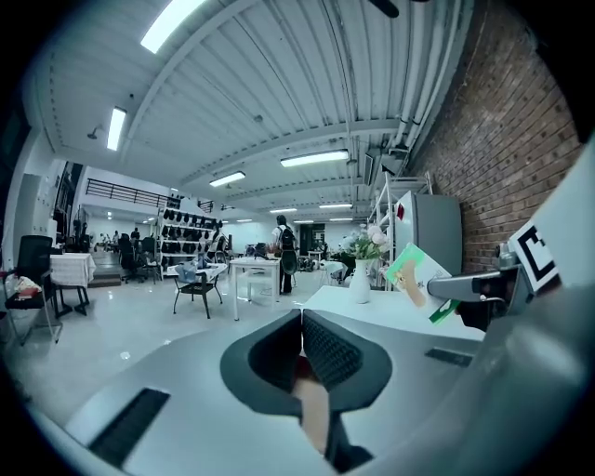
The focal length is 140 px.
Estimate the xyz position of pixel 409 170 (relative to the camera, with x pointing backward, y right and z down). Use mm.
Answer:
(-2010, 1979, -1243)

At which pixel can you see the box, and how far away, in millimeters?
(417,276), 175 millimeters

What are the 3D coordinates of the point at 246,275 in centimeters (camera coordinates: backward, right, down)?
(-178.6, -71.2, 49.1)

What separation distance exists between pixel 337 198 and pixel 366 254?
3888 mm

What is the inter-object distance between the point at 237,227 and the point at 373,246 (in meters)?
4.91

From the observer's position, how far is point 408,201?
1.08m

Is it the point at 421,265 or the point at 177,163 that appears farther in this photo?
the point at 177,163

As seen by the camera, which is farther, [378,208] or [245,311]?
[378,208]

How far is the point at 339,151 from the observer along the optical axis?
194.5 centimetres

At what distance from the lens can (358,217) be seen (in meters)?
4.02

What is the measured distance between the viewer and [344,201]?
163.25 inches

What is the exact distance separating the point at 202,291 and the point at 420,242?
2451 mm

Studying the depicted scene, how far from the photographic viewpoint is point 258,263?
5.354ft

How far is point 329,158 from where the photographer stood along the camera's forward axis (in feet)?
6.97

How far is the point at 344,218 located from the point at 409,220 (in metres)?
3.16

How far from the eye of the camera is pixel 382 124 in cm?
151.5

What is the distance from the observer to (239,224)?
4.72 metres

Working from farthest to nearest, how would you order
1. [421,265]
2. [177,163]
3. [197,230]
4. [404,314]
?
[197,230] → [177,163] → [404,314] → [421,265]
